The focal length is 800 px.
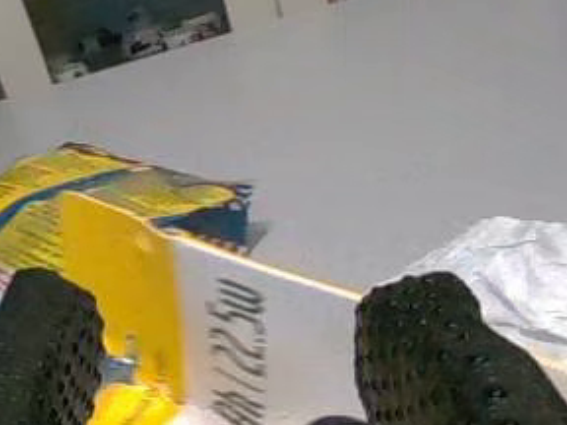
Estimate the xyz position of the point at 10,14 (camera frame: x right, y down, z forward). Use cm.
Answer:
(-32.4, -23.6, 91.8)

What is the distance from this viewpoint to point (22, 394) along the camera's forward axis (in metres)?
0.069

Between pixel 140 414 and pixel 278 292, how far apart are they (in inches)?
1.73

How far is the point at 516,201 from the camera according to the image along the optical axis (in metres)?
0.281

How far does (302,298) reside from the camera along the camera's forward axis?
145 millimetres

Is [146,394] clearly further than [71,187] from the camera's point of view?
No

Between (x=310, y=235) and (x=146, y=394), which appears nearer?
(x=146, y=394)

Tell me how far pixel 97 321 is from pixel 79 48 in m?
0.919

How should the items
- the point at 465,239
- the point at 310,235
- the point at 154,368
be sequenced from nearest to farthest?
the point at 154,368
the point at 465,239
the point at 310,235

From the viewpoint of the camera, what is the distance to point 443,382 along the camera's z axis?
8.0 cm

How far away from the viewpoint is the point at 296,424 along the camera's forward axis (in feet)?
0.483

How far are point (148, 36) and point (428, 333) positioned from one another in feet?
3.058

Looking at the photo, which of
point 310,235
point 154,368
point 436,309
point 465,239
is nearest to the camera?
point 436,309

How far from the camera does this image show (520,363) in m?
0.082

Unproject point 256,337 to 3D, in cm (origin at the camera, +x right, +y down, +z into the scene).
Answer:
(-0.5, 2.4, 15.0)

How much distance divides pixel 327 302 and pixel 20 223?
0.407 ft

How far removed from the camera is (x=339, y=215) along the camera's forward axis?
30.3cm

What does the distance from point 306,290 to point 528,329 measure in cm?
6.9

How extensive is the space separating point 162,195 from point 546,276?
116 millimetres

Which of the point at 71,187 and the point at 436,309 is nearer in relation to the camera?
the point at 436,309

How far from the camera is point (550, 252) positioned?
0.209 meters

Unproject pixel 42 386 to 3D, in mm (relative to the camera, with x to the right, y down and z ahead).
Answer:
(-23, 16, 72)

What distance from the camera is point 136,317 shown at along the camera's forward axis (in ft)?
0.547
